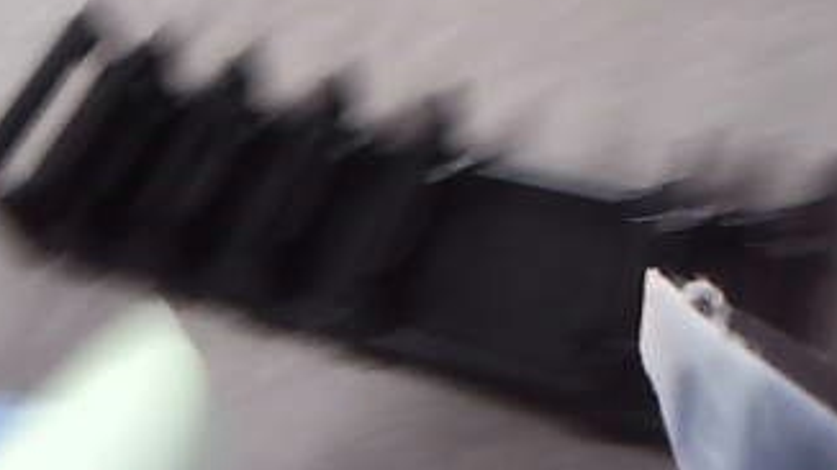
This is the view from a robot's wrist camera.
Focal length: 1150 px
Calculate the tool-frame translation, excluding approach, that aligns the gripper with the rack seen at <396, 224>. 4.0 cm right, then 18.6 cm down
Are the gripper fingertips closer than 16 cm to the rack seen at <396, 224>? no
